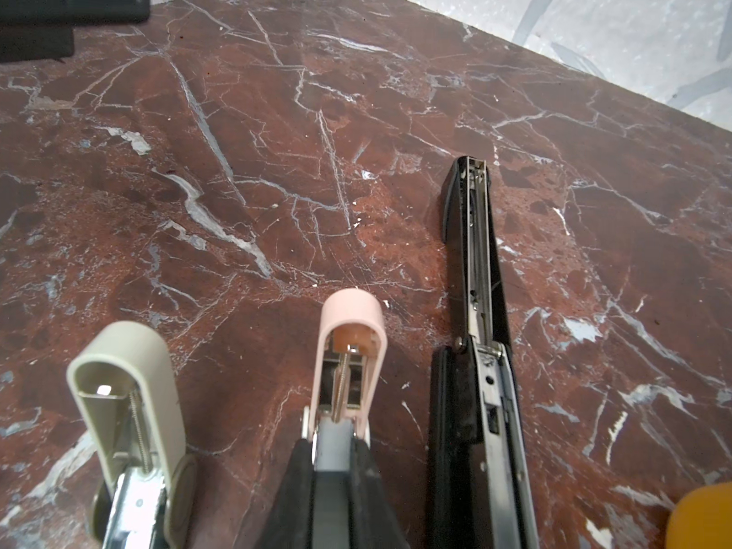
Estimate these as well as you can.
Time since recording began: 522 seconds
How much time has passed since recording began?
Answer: 522 seconds have passed since recording began.
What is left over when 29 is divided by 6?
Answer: A remainder of 5
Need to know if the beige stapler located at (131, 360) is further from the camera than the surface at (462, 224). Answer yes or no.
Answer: no
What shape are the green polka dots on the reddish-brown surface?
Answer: There are no polka dots; it has pale veins.
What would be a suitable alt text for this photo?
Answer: Three opened staplers sit on a veined reddish-brown surface, with a gripper reaching in from the bottom.
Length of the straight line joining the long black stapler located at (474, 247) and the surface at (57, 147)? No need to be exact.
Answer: The distance is about 12 inches.
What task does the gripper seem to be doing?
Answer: It seems to be reaching for or handling the middle one of the staplers.
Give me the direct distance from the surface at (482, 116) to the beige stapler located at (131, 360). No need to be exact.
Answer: 14 inches
